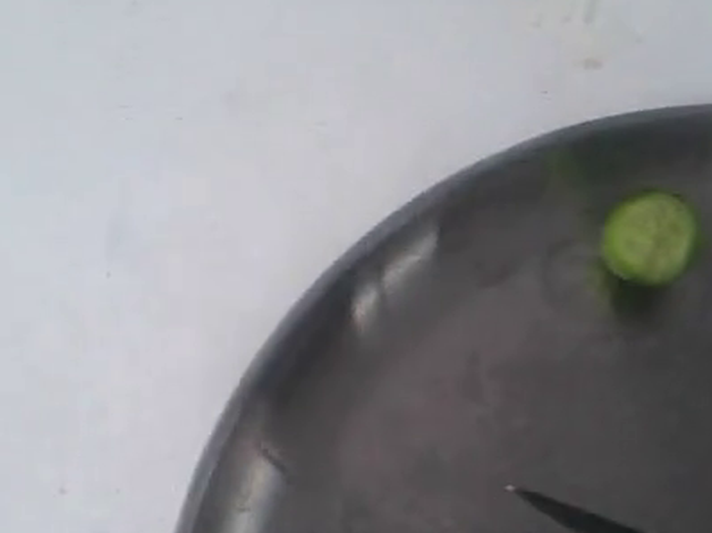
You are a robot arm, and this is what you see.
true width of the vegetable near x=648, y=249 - 2.1 centimeters.
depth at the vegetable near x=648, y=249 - 20.8 centimeters.
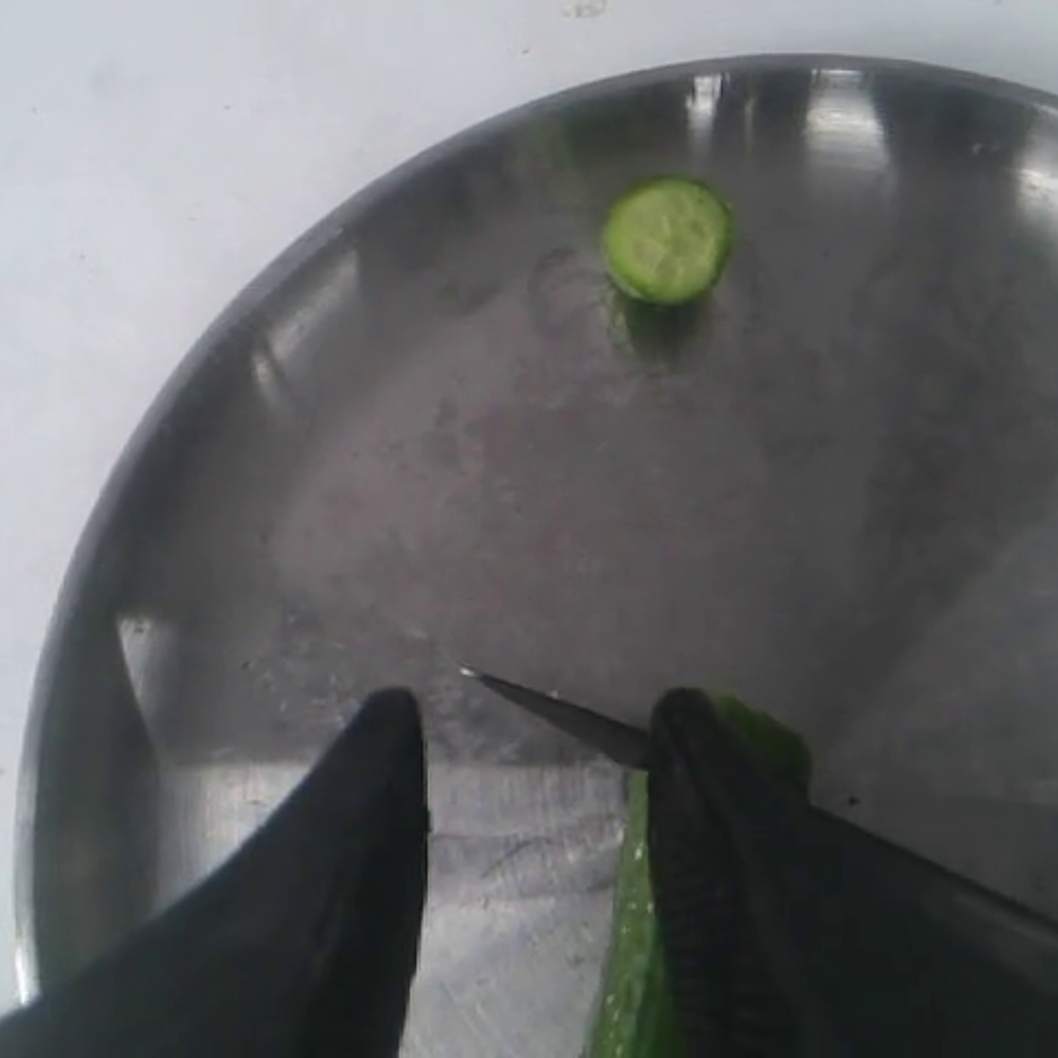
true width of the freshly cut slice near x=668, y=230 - 2.3 centimeters.
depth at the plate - 19.6 centimeters.
